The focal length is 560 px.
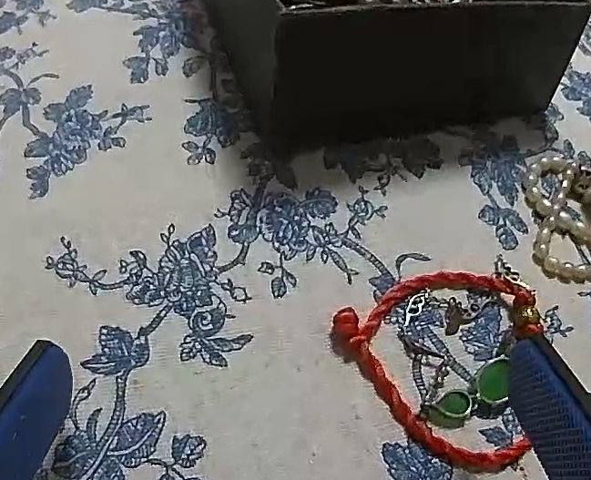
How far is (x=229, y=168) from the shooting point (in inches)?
7.32

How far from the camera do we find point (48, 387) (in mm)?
106

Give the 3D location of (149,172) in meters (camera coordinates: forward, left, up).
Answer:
(0.181, 0.048, 0.022)

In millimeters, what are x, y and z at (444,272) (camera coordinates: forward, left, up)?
(164, -45, -10)

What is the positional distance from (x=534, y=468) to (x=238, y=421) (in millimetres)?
79

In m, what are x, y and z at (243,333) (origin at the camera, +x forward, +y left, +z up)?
(0.150, 0.014, -0.025)

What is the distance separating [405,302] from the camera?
161 mm

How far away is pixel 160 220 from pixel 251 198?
0.030 m

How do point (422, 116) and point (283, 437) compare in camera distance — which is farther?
point (422, 116)

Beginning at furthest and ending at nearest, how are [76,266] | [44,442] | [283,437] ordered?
[76,266]
[283,437]
[44,442]

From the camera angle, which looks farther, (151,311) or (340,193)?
(340,193)

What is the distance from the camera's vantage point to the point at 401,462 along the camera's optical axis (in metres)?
0.132

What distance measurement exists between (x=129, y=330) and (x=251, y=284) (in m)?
0.037

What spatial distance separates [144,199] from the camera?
0.572 ft

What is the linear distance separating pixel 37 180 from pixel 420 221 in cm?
12.8

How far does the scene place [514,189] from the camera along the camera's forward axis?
194 mm

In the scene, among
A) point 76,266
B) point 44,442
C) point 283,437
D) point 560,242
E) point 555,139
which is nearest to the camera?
point 44,442

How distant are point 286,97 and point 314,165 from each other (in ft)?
0.098

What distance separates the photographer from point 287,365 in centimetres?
14.5

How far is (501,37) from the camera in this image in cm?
17.6

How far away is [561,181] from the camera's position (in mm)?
196

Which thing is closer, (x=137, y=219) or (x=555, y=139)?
(x=137, y=219)

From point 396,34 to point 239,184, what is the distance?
0.229 feet
